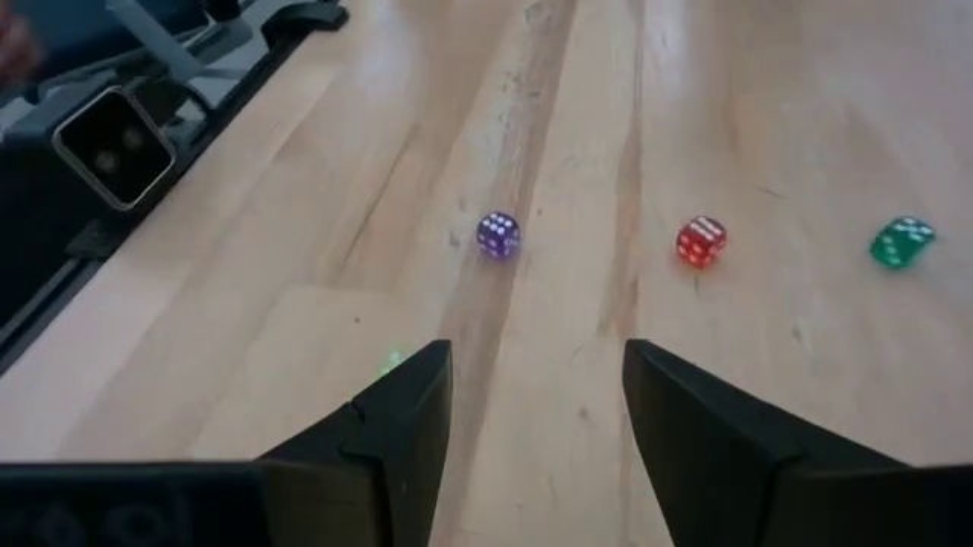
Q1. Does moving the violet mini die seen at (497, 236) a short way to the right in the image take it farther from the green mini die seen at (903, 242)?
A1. no

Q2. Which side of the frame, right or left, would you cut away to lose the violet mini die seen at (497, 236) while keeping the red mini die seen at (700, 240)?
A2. left

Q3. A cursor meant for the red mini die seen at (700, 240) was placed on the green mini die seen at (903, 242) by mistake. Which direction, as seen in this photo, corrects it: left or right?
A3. left

